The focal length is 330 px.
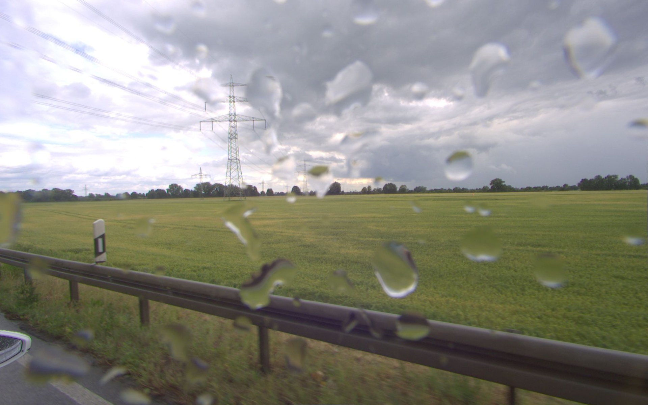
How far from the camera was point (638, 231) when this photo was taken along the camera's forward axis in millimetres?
23969

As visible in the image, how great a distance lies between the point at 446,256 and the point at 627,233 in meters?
16.9

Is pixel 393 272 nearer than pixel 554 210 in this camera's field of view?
Yes

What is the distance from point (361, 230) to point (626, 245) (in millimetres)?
16287

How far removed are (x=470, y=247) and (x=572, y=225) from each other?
17.2 meters

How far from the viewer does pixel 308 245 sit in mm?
18583

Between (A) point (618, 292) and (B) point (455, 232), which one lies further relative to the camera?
(B) point (455, 232)

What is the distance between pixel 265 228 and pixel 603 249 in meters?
23.2

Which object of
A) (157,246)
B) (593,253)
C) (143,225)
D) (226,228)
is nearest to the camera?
(593,253)

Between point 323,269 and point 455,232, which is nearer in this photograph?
point 323,269

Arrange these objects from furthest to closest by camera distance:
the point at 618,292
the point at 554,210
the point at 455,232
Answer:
the point at 554,210, the point at 455,232, the point at 618,292

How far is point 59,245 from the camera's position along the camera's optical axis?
18203mm

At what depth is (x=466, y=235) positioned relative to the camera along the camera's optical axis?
77.3 feet

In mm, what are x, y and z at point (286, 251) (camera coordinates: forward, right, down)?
(16885, -1951, 2099)

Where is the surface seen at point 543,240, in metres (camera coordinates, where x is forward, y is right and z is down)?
(20.26, 13.41, 1.86)

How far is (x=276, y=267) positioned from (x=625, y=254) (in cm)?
1573

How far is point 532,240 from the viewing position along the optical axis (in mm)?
20067

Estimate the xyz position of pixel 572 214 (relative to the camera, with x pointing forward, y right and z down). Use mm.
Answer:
(40279, 30216, 695)

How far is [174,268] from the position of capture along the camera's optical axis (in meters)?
12.5

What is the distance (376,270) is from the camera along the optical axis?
12.6m

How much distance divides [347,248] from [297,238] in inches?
198

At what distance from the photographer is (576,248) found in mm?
17321

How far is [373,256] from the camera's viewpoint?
15250mm
